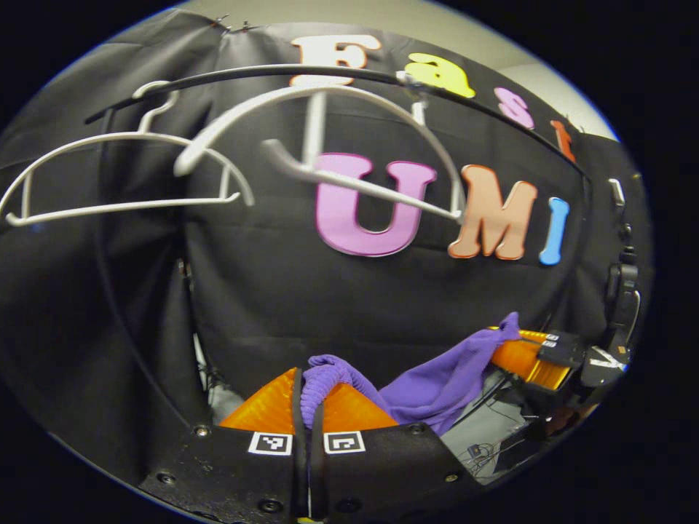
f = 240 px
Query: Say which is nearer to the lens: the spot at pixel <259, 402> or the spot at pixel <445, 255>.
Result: spot at pixel <259, 402>
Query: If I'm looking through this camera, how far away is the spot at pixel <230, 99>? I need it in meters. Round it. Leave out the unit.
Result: 0.43
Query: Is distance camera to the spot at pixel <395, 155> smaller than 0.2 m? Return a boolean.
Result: false
